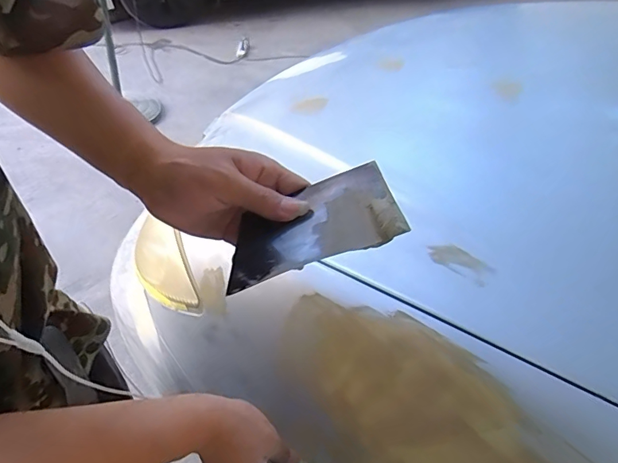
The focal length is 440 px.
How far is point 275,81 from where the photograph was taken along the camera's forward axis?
96.0 cm

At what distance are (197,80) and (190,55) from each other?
19.0cm

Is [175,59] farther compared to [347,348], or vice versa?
[175,59]

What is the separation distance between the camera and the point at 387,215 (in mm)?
291

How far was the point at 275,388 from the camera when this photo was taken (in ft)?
1.664

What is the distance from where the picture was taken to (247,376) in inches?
21.17

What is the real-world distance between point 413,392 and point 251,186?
25.0 centimetres

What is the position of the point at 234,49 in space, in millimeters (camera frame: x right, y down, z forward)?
(-453, -1115, 2716)

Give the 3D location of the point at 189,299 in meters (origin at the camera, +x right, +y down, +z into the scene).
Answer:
(-0.164, 0.094, 0.612)

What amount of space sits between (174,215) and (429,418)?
289 mm

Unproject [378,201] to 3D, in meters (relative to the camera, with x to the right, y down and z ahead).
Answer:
(0.047, -0.021, 0.304)

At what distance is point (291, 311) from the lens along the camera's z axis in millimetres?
502

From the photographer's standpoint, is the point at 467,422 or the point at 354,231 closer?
the point at 354,231

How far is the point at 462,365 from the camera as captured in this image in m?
0.399

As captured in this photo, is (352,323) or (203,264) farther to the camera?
(203,264)

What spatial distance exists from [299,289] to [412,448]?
19.6cm

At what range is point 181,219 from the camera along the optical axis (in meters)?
0.347

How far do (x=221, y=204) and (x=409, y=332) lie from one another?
0.735ft

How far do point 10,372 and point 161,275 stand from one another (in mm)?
362

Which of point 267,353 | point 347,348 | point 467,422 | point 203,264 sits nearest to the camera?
point 467,422

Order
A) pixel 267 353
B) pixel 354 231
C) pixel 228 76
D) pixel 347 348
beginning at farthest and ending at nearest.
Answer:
pixel 228 76 → pixel 267 353 → pixel 347 348 → pixel 354 231

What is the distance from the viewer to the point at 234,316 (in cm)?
54.4

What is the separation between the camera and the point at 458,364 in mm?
401
